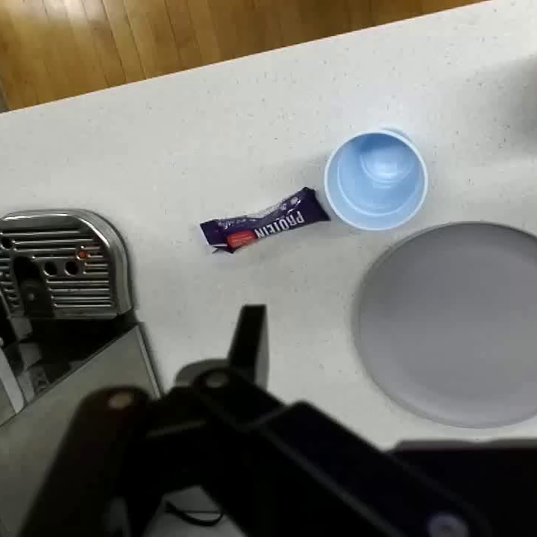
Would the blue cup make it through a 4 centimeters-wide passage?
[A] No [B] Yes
A
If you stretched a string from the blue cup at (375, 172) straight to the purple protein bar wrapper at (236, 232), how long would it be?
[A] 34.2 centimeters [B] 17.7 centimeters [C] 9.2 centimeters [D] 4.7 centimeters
B
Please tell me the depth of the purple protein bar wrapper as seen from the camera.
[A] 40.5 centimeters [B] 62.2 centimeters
B
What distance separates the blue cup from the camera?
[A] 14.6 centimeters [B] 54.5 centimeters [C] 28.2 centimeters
B
